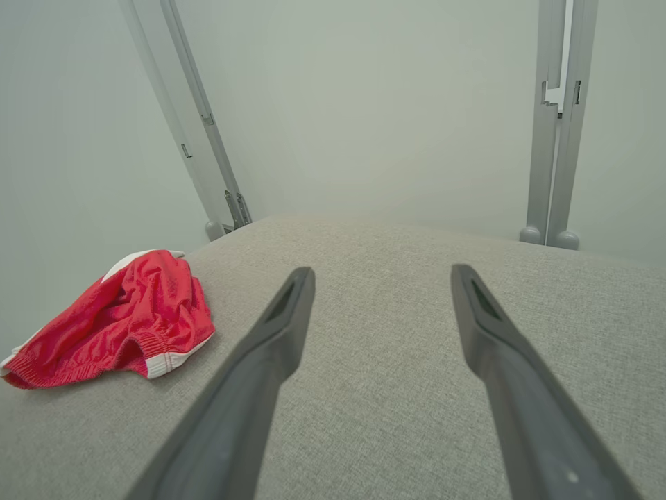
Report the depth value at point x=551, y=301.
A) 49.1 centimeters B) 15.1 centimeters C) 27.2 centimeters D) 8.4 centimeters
C)
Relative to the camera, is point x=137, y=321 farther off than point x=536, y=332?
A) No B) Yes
B)
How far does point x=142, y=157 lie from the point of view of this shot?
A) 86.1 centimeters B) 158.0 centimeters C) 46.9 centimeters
A)
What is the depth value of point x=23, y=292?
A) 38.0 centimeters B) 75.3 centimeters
B)
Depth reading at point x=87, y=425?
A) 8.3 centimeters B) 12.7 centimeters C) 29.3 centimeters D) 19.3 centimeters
C)
